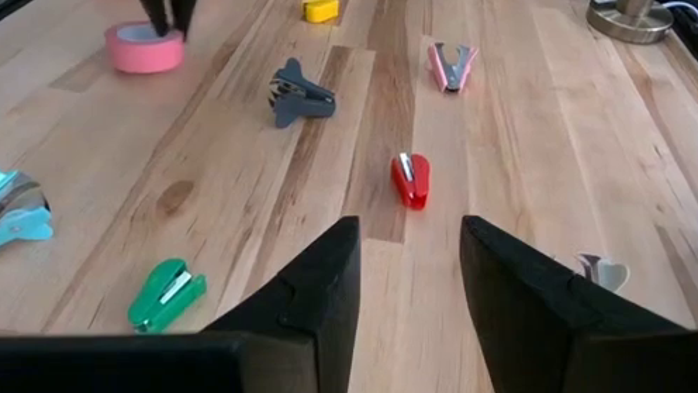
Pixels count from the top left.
- Relative to the red stapler located at column 410, row 178, where is the dark staple remover located at column 297, row 95 along the camera's left/right, up/down and forward/back axes? Measure in cm.
- 8.5 cm to the left; 6.3 cm up; 4.6 cm forward
- Which side of the image would the green stapler located at column 165, row 292 move toward on its way to the dark staple remover, the left or the right?
- right
- Is the green stapler located at column 165, row 292 at a smaller or larger distance from the camera than the dark staple remover? Say closer or farther.
- closer
- To get the green stapler located at column 165, row 292 to the red stapler located at column 410, row 178, which way does it have to go in the frame: down or up?
- up
